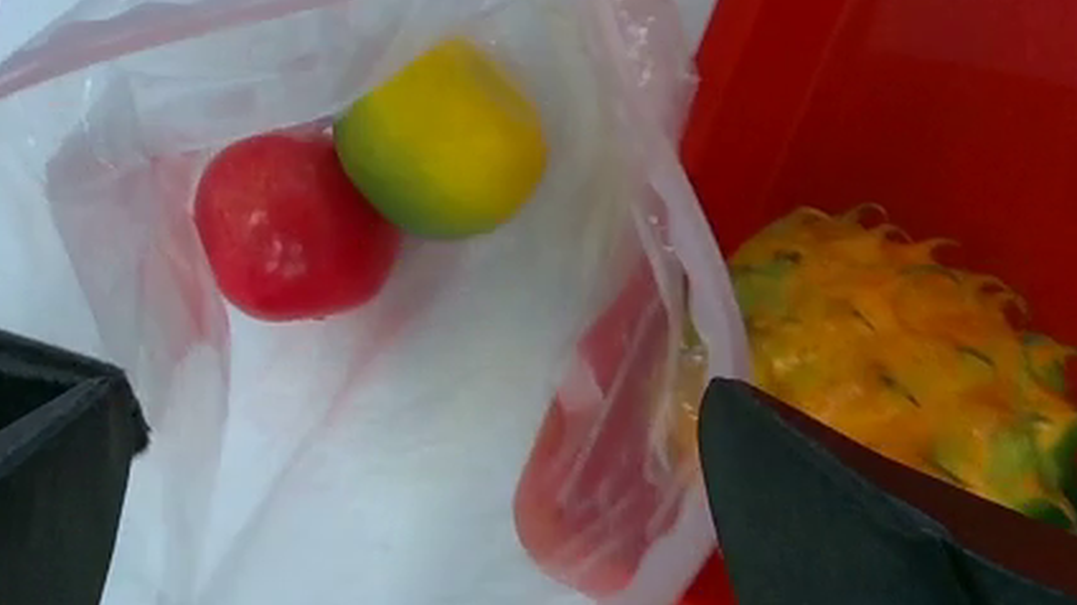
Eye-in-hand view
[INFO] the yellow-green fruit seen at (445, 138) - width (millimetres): 65
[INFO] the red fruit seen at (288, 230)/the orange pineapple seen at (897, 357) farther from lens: red fruit
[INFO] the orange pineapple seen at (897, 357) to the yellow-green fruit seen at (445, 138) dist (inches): 6
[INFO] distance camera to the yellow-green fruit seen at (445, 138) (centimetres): 33
